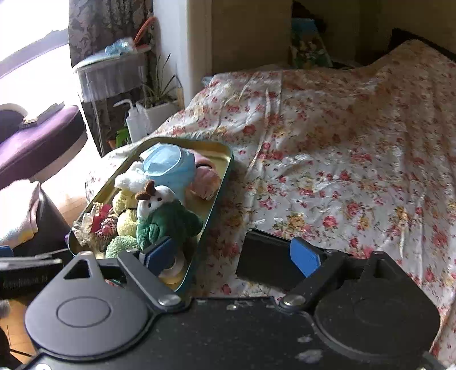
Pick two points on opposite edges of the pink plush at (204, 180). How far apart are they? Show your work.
Actual size ≈ 7.1 cm
Opposite edges: (204, 156), (204, 199)
Apparent size = 199 - 156 = 43 px
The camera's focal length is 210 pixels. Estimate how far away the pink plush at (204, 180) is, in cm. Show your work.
Distance from the camera = focal length × actual size / apparent size = 210 × 7.1 / 43 = 34.7 cm
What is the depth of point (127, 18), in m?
0.670
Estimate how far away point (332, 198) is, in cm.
33.6
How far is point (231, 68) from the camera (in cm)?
56.9
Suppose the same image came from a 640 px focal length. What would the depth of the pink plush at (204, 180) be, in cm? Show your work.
Distance from the camera = focal length × actual size / apparent size = 640 × 7.1 / 43 = 105.7 cm
